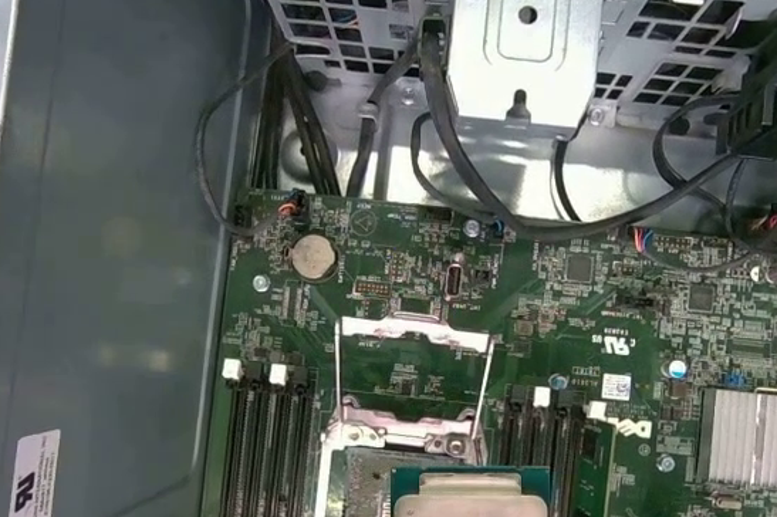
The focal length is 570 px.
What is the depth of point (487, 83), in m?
0.18
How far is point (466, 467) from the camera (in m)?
0.17
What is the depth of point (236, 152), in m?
0.26
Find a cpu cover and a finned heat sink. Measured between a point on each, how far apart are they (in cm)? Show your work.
Cpu cover: pixel (414, 357), depth ≈ 26.0 cm
Finned heat sink: pixel (754, 438), depth ≈ 24.9 cm
Gap across the image ≈ 15.6 cm
Depth gap = 26.0 − 24.9 = 1.1 cm
Straight-line distance = √(gap across the image² + depth gap²) = √(15.6² + 1.1²) = 15.6 cm
